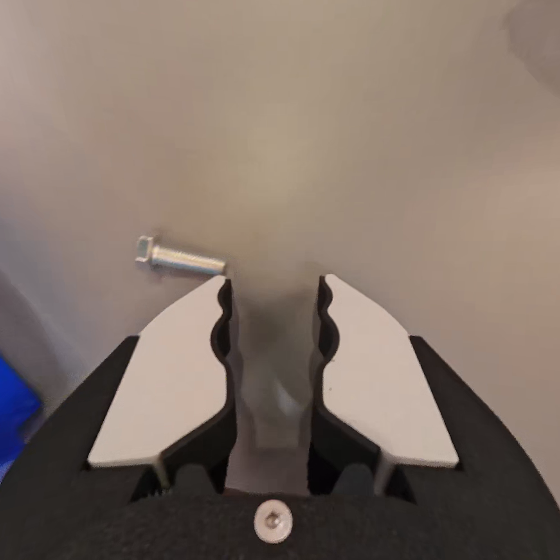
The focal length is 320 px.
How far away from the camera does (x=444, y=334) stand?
5.91 inches

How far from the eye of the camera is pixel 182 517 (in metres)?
0.047

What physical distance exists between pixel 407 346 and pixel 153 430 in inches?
2.69

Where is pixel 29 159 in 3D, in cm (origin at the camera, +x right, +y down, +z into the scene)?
(-12.1, -5.7, 15.6)

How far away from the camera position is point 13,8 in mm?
164

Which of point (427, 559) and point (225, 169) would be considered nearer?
point (427, 559)

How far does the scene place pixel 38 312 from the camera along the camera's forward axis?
14.8cm

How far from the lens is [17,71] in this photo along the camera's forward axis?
16.1cm

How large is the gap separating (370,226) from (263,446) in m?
0.117

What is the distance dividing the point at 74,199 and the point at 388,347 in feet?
0.513

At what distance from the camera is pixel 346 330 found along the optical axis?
3.68 inches

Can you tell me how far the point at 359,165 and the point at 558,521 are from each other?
0.475 ft

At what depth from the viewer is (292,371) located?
14.7 centimetres

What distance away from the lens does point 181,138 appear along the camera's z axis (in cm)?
15.9

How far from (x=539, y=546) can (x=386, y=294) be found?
11.1 centimetres

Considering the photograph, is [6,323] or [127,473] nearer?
[127,473]

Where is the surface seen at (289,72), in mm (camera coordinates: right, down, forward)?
(5, -101, 163)

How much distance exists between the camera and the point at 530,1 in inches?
6.64

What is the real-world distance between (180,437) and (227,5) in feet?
0.645

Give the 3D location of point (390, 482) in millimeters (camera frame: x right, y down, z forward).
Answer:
(22, 41, 61)
